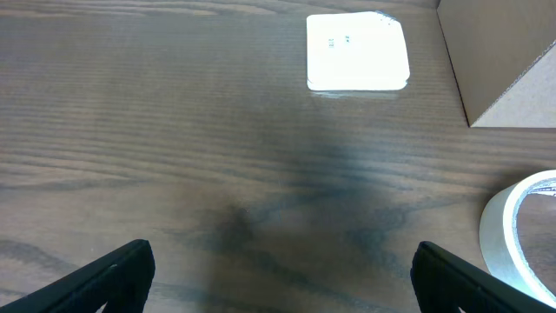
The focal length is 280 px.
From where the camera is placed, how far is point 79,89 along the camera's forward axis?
0.814 feet

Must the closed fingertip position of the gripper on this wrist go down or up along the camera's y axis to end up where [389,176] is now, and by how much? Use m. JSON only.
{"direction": "up", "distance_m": 0.020}

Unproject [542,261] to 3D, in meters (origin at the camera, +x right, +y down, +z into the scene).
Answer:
(0.158, 0.063, 0.169)

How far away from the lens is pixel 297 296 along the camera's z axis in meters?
0.168

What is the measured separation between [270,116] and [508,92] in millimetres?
159

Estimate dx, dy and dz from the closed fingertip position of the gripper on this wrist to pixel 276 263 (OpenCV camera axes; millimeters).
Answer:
(-1, 33, 82)

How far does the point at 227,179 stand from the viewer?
203 millimetres

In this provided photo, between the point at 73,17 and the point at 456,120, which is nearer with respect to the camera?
the point at 456,120

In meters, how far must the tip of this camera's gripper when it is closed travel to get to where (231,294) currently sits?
0.095

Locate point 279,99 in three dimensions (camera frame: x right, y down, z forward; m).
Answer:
(-0.001, -0.047, 0.232)

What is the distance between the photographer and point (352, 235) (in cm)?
18.2

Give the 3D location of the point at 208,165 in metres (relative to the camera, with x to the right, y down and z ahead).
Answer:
(-0.053, 0.006, 0.209)

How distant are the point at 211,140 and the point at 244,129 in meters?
0.027

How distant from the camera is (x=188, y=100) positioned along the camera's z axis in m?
0.236

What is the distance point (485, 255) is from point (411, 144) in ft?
0.273

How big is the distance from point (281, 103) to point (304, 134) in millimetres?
35

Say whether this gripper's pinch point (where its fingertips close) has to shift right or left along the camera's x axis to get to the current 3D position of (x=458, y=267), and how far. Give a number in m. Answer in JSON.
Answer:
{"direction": "right", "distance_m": 0.049}

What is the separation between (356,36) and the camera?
243 mm

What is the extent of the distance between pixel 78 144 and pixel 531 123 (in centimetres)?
34.2

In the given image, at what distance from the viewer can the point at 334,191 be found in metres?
0.195

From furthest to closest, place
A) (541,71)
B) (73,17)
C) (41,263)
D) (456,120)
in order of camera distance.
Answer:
(73,17)
(456,120)
(41,263)
(541,71)

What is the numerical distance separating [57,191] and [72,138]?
0.045 meters

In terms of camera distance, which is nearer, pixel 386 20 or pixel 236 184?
pixel 236 184

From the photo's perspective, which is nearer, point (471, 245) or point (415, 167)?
point (471, 245)

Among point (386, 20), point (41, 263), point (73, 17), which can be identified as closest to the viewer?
point (41, 263)

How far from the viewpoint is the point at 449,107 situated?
22.0 centimetres

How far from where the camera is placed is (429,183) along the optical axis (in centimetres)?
19.4
